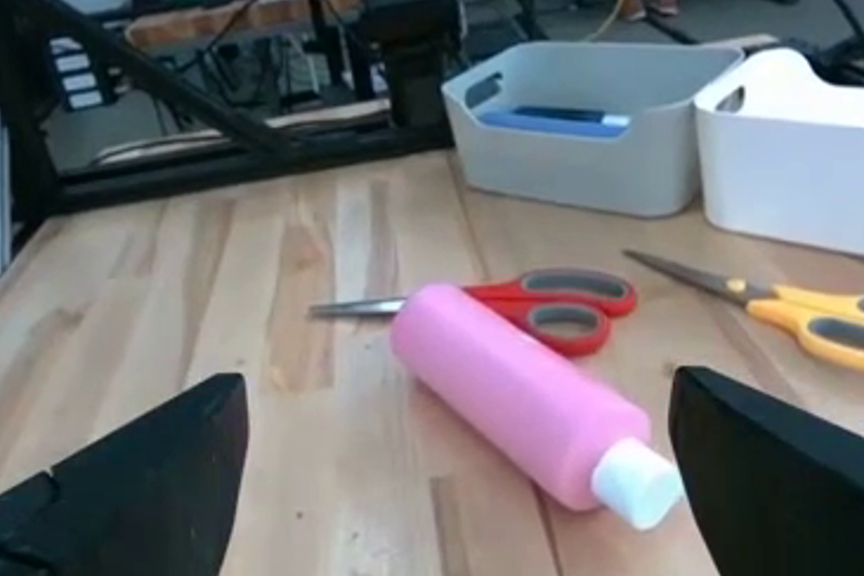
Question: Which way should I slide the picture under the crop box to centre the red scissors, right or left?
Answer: left

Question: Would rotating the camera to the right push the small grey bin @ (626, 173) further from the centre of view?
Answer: no

